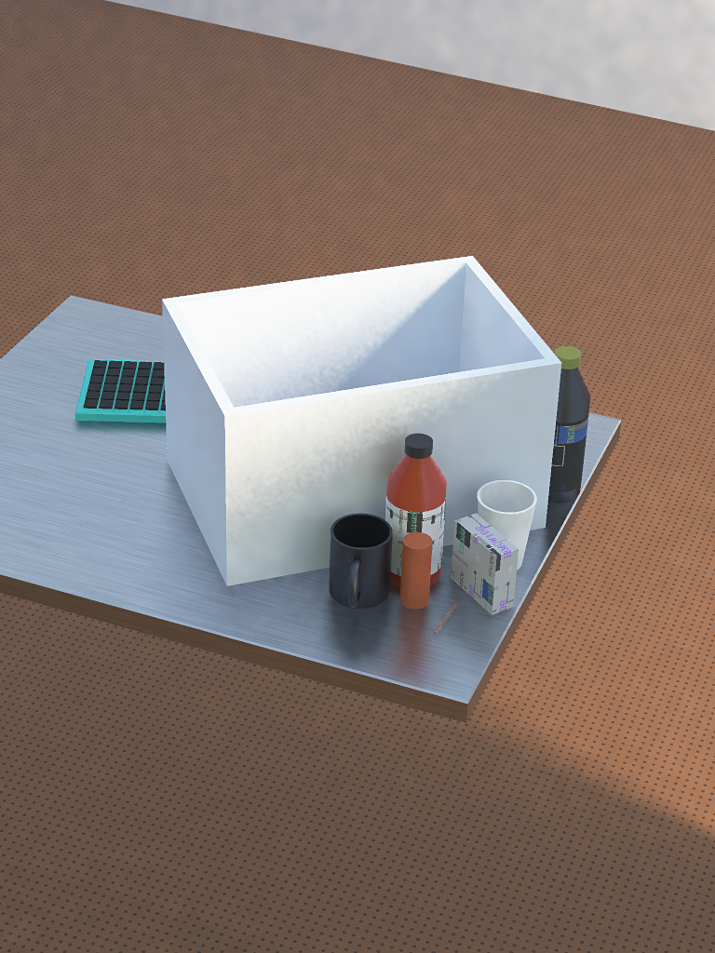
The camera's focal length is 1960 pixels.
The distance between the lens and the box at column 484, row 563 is 6.9 feet.
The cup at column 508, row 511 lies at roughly 7.2 feet from the camera.
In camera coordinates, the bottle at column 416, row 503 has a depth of 6.8 feet.
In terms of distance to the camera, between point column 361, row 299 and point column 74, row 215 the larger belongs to point column 74, row 215.
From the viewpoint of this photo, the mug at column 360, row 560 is 6.8 feet away.
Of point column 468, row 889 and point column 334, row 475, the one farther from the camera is point column 468, row 889.
